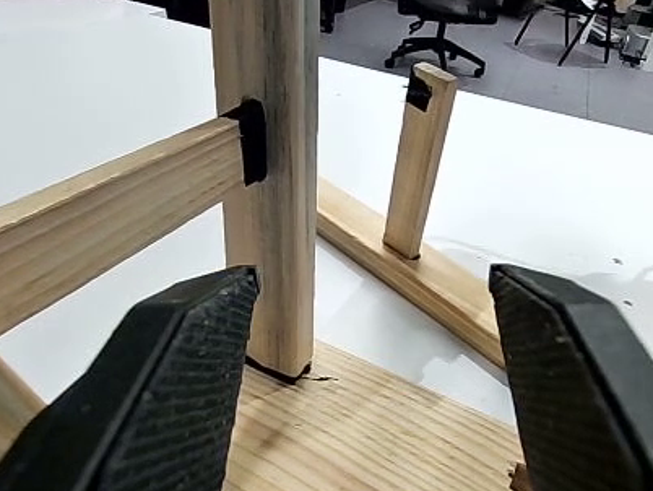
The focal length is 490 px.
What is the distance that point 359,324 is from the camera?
0.296 metres

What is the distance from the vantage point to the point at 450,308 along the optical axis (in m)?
0.291

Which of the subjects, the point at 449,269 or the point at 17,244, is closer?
the point at 17,244

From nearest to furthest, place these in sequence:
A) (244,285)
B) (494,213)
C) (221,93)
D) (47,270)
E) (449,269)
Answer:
(244,285) < (47,270) < (221,93) < (449,269) < (494,213)

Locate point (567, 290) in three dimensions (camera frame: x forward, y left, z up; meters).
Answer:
(0.076, -0.039, -0.007)

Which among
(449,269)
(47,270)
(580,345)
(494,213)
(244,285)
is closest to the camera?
(580,345)

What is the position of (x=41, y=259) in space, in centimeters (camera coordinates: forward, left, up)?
(11.9, 6.6, -0.3)

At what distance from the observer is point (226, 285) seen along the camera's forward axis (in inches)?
3.43

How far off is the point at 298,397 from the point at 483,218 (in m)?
0.249

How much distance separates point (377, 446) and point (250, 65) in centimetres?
15.7

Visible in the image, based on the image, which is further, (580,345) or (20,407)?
(20,407)

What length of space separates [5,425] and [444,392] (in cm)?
21.0

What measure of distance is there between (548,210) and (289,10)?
0.339m

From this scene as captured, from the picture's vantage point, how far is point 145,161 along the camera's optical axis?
141 mm

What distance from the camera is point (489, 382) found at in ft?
0.879

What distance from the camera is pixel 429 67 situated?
0.250 metres

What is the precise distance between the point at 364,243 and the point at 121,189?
0.702 ft

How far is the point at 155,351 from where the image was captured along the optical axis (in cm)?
6.5

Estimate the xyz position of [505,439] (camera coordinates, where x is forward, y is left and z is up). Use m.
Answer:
(0.214, -0.080, -0.086)

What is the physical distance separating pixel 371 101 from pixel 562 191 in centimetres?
25.1

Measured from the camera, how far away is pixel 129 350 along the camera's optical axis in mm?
66

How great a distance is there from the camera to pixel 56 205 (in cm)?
12.0

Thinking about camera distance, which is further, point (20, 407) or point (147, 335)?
point (20, 407)
